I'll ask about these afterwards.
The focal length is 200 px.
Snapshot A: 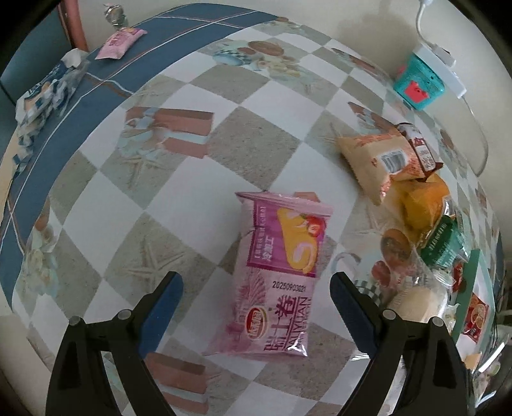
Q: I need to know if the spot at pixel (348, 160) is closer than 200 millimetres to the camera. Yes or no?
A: yes
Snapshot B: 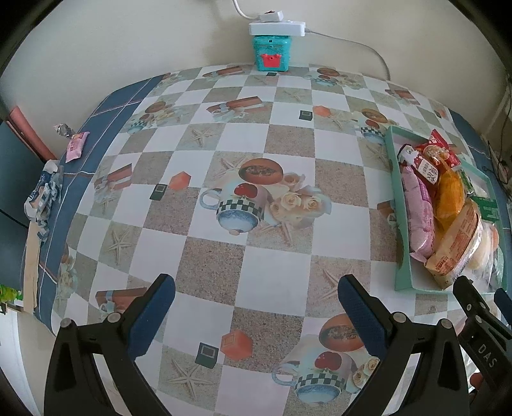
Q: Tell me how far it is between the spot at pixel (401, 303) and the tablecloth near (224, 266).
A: about 195 millimetres
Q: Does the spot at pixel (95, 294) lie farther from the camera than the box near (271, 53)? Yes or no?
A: no
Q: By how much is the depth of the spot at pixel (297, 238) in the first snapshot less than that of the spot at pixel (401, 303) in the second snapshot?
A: 51 millimetres
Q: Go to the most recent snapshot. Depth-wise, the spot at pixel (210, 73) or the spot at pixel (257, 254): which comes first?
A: the spot at pixel (257, 254)
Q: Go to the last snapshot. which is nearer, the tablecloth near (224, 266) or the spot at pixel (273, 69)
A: the tablecloth near (224, 266)
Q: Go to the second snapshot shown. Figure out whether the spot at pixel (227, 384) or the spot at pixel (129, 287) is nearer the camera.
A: the spot at pixel (227, 384)
